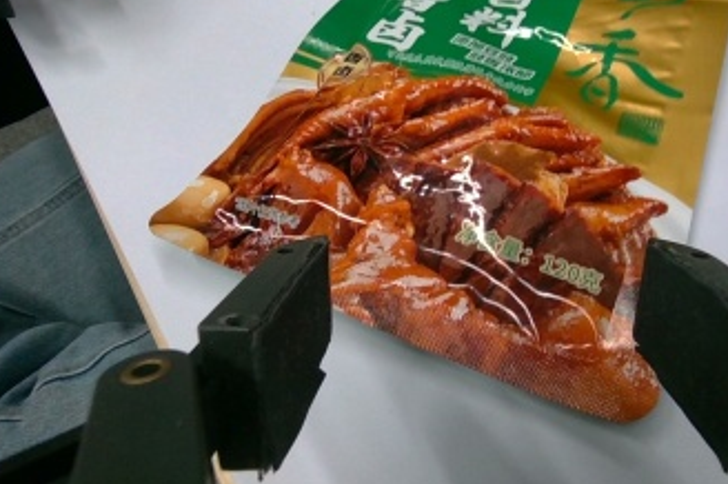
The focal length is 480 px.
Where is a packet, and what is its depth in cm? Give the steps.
Pixel: (473, 136)
Endpoints: (258, 111), (694, 196)
Apparent size = √((694 - 258)² + (196 - 111)²) = 444 px
Actual size ≈ 15.9 cm
Depth = focal length · actual size / apparent size = 480 · 15.9 / 444 = 17.2 cm
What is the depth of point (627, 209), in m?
0.148
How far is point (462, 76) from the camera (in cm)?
18.2
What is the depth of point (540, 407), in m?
0.123
